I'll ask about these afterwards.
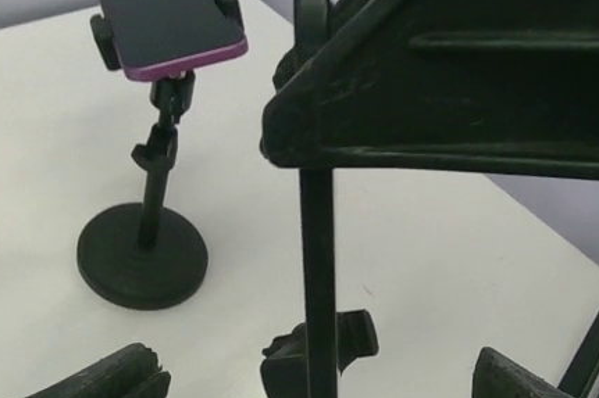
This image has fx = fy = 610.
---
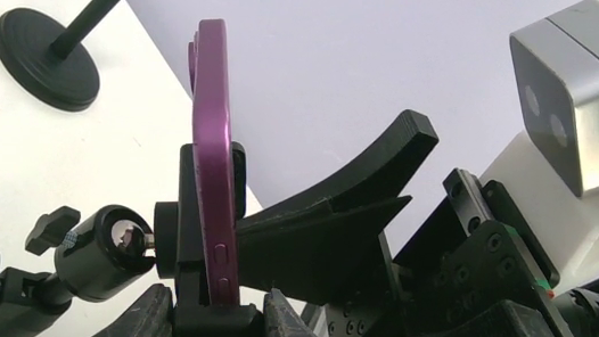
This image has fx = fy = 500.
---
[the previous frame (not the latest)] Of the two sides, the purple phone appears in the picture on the left.
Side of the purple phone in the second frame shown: left.
